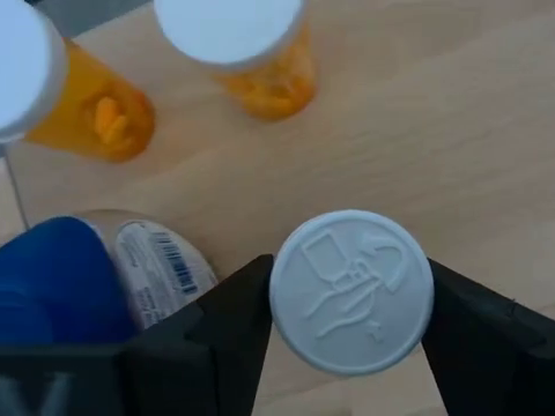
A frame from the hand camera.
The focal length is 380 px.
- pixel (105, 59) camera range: 8 in
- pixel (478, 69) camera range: 6 in
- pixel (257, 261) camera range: 4 in
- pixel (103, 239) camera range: 5 in
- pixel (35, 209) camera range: 8 in
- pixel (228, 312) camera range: 3 in
